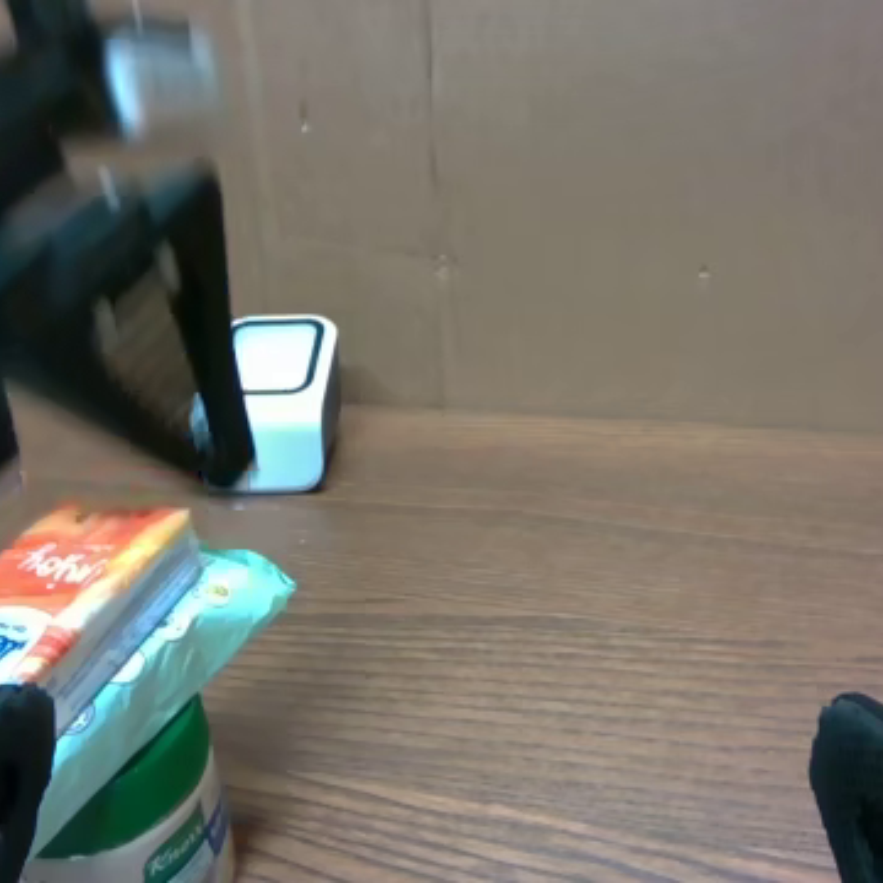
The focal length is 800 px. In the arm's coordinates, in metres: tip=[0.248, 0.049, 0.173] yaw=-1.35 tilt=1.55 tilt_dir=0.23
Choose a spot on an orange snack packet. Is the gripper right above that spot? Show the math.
Orange snack packet: at (60, 609)
Where the gripper would land: below the picture
Error right in the picture ≈ -0.106 m
Error up in the picture ≈ 0.102 m
Picture right, in the arm's axes = (cos(yaw), sin(yaw)) = (cos(-1.35), sin(-1.35)) = (0.219, -0.976)
Picture up, in the arm's axes = (-sin(yaw), cos(yaw)) = (0.976, 0.219)
Move = error right × picture right + error up × picture up = -0.106 × (0.219, -0.976) + 0.102 × (0.976, 0.219) = (0.076, 0.126) m
New position = tip + move = (0.248, 0.049) + (0.076, 0.126) = (0.324, 0.175) m
Length of the move = √(0.076² + 0.126²) = 0.147 m
Lined up (within 0.02 m)? 0.147 ≥ 0.02, so no
